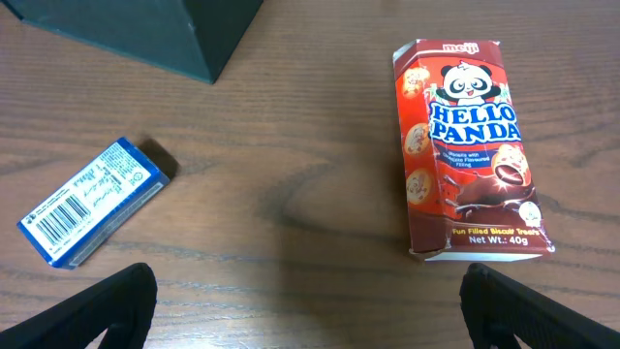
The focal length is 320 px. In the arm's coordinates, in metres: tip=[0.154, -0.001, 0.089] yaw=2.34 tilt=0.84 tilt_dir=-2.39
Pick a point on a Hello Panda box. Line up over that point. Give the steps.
Hello Panda box: at (477, 221)
Spot straight below the gripper: (302, 299)
Error right in the picture ≈ 0.092 m
Error up in the picture ≈ 0.038 m
Picture right, in the arm's axes = (cos(yaw), sin(yaw)) = (cos(2.34), sin(2.34)) = (-0.696, 0.718)
Picture up, in the arm's axes = (-sin(yaw), cos(yaw)) = (-0.718, -0.696)
Move = error right · picture right + error up · picture up = 0.092 · (-0.696, 0.718) + 0.038 · (-0.718, -0.696) = (-0.091, 0.040) m
New position = tip + move = (0.154, -0.001) + (-0.091, 0.040) = (0.063, 0.039) m
Length of the move = √((-0.091)² + 0.040²) = 0.099 m
Already lined up (within 0.02 m)? 0.099 ≥ 0.02, so no
